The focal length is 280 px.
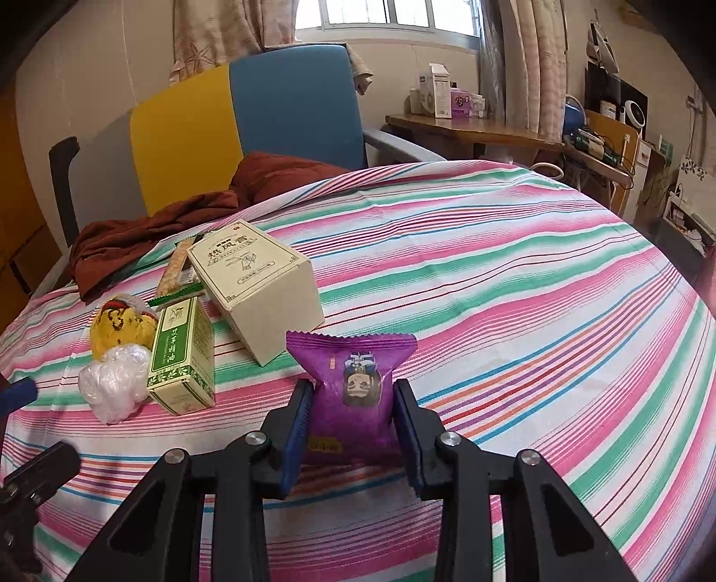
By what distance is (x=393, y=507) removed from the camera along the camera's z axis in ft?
0.305

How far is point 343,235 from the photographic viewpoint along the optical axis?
25.1 centimetres

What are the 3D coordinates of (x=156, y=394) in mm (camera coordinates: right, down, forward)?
(-105, 44, 116)

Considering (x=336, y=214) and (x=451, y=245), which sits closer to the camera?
(x=451, y=245)

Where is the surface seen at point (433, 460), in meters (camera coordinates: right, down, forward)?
(0.024, 0.043, 0.069)

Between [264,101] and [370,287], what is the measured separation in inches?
30.94

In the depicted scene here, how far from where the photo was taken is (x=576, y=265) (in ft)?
0.624

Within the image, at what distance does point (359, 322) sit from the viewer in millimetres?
173

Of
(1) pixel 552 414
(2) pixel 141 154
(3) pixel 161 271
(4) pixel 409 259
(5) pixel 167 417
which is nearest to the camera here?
(1) pixel 552 414

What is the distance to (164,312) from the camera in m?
0.157

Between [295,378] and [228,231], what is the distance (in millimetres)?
120

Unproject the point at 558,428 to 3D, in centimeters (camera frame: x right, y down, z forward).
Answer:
(10.7, 6.0, 10.2)

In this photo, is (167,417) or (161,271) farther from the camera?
(161,271)

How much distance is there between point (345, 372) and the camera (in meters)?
0.104

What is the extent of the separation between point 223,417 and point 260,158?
0.536m

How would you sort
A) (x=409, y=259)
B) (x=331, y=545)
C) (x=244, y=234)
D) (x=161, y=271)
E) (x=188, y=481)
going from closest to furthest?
(x=188, y=481), (x=331, y=545), (x=244, y=234), (x=409, y=259), (x=161, y=271)

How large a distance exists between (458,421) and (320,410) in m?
0.068

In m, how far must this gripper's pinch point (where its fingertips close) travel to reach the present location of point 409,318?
0.063

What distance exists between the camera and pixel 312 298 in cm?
16.1

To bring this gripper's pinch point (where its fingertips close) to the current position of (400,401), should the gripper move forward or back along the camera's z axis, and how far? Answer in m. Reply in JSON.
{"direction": "back", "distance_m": 0.030}

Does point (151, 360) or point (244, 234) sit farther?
point (244, 234)

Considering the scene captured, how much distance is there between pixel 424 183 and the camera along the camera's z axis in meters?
0.323

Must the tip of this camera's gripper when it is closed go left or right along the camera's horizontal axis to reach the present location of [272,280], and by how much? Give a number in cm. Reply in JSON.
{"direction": "left", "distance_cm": 4.2}

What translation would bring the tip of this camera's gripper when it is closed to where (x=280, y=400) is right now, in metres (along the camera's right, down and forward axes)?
(-0.039, 0.011, 0.010)

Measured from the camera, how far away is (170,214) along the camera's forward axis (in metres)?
0.272

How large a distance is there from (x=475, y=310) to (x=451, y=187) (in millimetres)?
221

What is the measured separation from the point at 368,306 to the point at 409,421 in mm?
103
